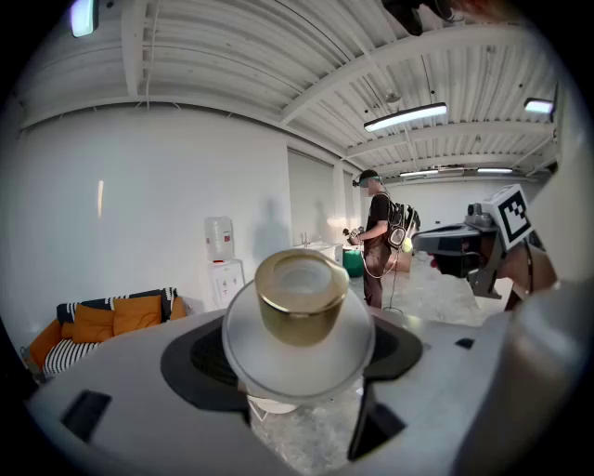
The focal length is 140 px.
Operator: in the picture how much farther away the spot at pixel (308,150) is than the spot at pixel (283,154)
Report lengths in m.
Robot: 0.45 meters
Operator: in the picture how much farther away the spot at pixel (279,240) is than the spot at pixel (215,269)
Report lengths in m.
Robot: 0.90 meters
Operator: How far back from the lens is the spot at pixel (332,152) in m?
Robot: 2.84 meters
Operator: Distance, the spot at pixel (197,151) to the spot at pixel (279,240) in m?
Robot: 1.63 meters
